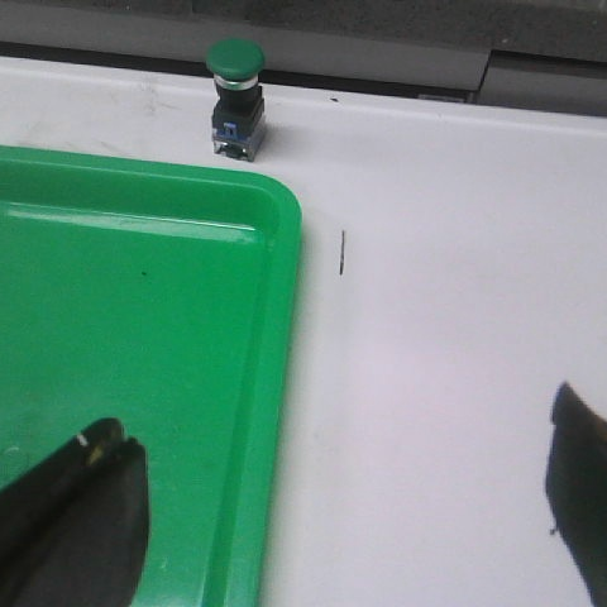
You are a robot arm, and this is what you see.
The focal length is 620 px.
which way does the green button need to move to get to the green tray at pixel (104,287)? left or right?

left

In this photo, which way must the green button travel vertically to reach the green tray at pixel (104,287): up or down?

down

Quick one: the green button wider than 5.2 centimeters? (yes/no)

No

